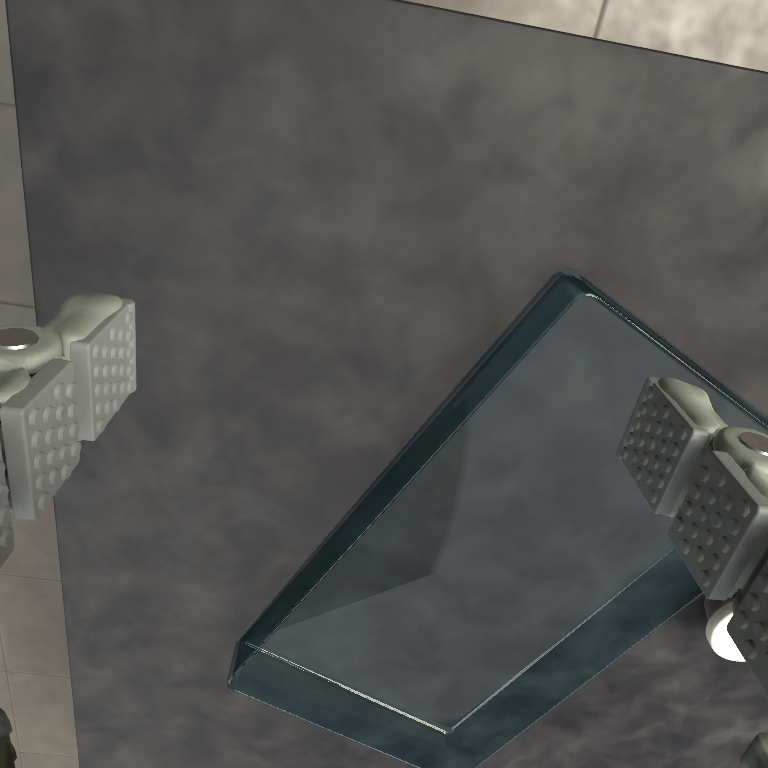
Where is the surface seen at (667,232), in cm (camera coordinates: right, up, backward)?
(15.9, 8.5, -35.9)

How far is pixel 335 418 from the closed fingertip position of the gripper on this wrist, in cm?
26.8

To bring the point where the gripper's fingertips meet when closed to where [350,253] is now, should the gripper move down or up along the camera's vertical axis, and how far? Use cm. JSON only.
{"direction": "up", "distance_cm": 7.3}

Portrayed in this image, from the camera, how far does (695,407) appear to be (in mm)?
137

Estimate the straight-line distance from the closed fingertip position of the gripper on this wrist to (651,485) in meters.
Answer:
0.06

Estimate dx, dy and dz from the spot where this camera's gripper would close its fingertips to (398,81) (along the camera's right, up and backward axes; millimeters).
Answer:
(5, 151, -171)

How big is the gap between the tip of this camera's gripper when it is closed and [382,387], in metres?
0.25

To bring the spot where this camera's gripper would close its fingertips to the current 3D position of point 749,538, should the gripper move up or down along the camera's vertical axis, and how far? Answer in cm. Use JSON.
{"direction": "down", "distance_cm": 2.7}

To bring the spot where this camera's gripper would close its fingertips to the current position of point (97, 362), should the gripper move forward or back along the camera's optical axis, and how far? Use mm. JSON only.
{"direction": "back", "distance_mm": 26}

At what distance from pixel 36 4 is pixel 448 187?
0.710 feet

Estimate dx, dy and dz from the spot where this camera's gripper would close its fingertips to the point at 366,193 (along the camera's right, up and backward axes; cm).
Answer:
(-1.1, 10.2, -19.7)

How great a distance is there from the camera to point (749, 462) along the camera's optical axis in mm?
121

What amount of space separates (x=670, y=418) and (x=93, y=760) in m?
0.65

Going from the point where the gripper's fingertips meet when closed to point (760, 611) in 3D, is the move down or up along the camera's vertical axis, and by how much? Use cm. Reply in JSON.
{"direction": "down", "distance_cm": 3.8}

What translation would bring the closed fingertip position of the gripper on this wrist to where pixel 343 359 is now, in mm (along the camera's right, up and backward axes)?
(-27, 14, -244)

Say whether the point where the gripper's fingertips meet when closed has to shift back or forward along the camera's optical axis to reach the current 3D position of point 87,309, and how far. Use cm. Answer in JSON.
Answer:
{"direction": "back", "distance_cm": 2.1}

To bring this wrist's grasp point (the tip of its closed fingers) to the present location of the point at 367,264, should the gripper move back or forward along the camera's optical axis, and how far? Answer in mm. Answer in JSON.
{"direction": "forward", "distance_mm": 216}

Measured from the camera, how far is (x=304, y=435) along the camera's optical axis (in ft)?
1.38

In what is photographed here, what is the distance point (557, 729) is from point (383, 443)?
0.34m

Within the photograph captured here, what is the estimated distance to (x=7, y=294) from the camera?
1.18 m
